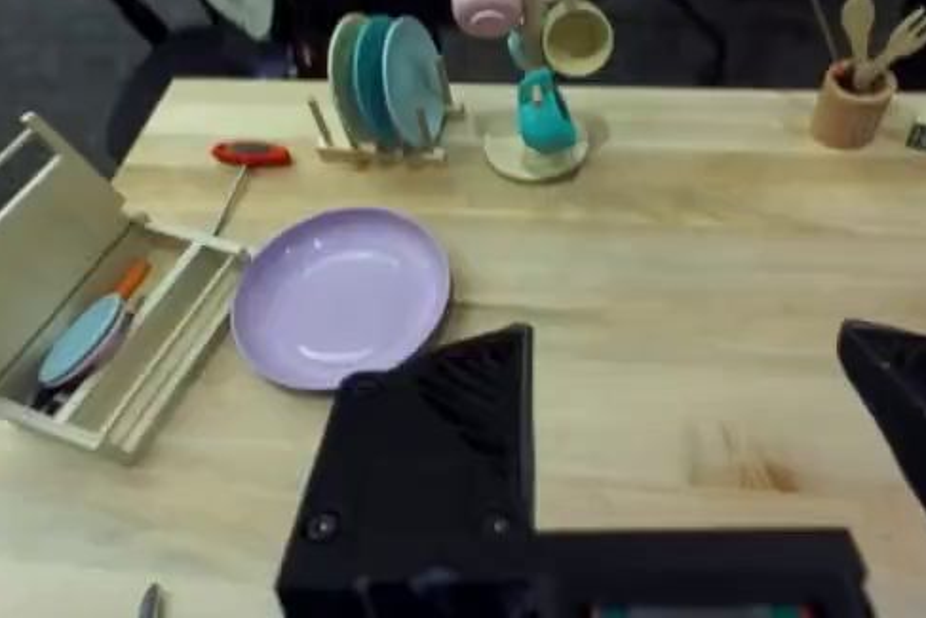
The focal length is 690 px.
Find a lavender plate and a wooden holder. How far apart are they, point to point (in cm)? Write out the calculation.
Lavender plate: pixel (339, 305), depth ≈ 56.6 cm
Wooden holder: pixel (850, 113), depth ≈ 60.9 cm
Gap across the image ≈ 46.9 cm
Depth gap = 60.9 − 56.6 = 4.3 cm
Straight-line distance = √(gap across the image² + depth gap²) = √(46.9² + 4.3²) = 47.1 cm
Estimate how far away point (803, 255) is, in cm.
57.4
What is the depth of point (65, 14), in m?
2.349
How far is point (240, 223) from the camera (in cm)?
62.9
